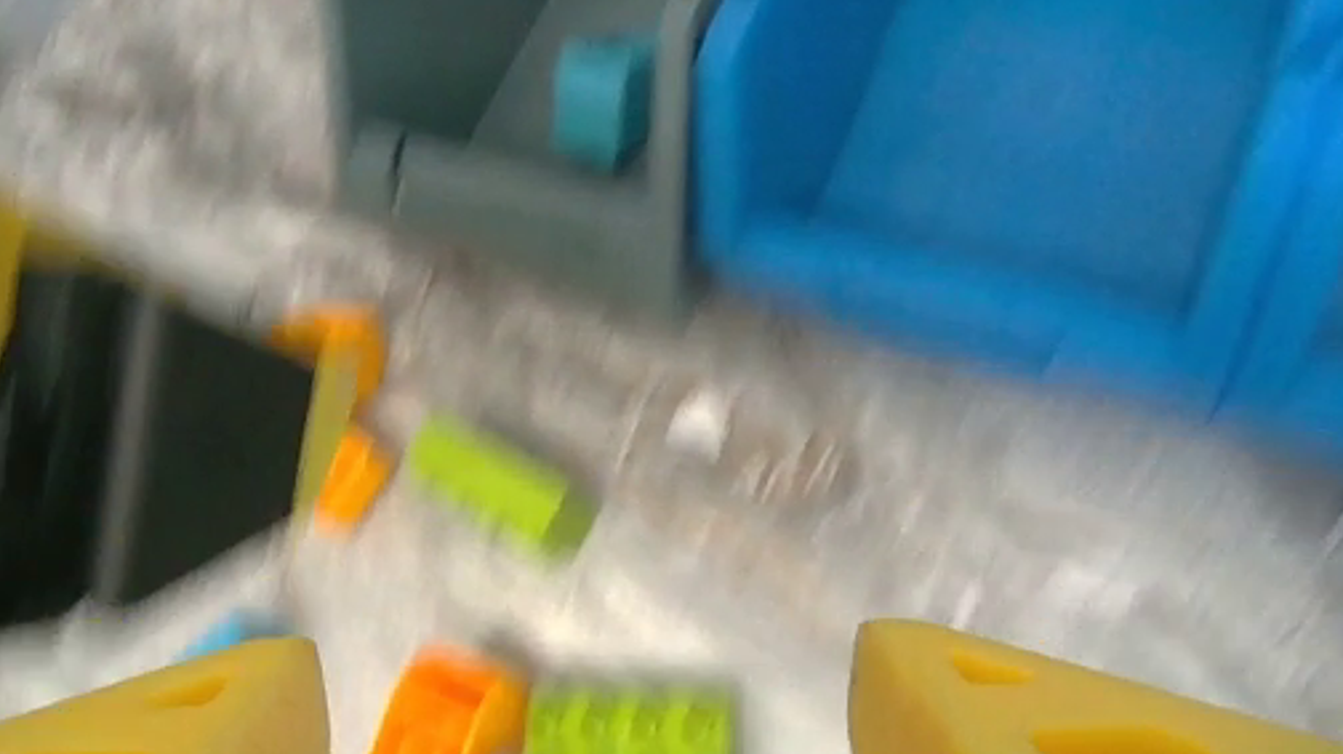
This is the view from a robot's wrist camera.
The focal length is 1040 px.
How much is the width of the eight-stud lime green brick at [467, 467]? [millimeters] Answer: Close to 25 mm.
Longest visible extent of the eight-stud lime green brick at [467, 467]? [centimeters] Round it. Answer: Roughly 7 cm at its longest.
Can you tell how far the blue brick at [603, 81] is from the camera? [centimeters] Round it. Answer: 41 cm.
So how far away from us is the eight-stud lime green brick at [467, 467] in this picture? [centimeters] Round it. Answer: It's 36 cm away.
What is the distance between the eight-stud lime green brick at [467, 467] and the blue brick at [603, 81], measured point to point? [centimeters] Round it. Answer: approx 16 cm
